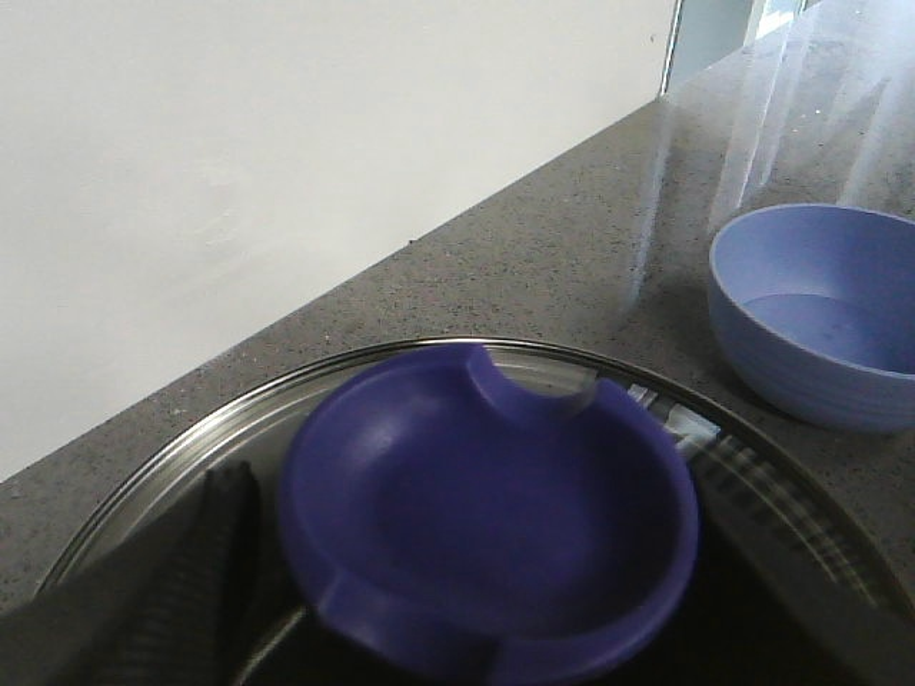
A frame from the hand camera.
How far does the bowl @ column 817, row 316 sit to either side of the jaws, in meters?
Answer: About 0.212 meters right.
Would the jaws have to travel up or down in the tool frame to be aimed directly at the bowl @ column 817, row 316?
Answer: It's down.
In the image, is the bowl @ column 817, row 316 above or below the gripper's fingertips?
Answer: The bowl @ column 817, row 316 appears above the gripper's fingertips in the image.
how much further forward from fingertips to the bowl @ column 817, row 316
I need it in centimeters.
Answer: Estimated 28.4 centimeters.
